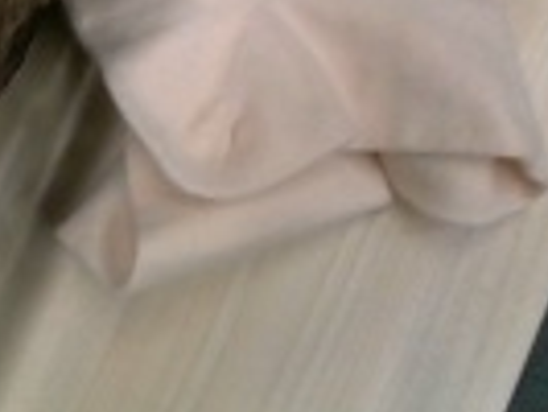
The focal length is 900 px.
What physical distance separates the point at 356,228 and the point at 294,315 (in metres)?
0.029

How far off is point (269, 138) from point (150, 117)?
3.0 centimetres

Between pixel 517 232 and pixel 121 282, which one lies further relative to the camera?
pixel 517 232

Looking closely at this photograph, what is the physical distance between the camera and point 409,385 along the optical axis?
252 mm

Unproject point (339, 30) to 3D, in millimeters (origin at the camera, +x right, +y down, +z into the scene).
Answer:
(16, -44, 222)

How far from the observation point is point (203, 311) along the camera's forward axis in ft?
0.778

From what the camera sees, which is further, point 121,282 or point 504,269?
point 504,269

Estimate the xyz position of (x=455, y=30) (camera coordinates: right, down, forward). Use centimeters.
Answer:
(4.6, -4.5, 23.0)

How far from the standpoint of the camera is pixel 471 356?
10.09 inches

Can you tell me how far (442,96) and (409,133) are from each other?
12 millimetres

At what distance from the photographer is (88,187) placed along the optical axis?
0.229 metres

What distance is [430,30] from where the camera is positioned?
22.6 centimetres

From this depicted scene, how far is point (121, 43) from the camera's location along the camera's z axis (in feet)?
0.651

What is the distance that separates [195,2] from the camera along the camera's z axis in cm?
21.1

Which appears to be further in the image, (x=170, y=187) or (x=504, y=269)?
(x=504, y=269)

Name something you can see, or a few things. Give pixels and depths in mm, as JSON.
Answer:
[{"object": "peach cloth", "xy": [294, 59], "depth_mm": 218}]

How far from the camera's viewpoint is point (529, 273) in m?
0.261

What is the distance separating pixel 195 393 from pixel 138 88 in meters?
0.085
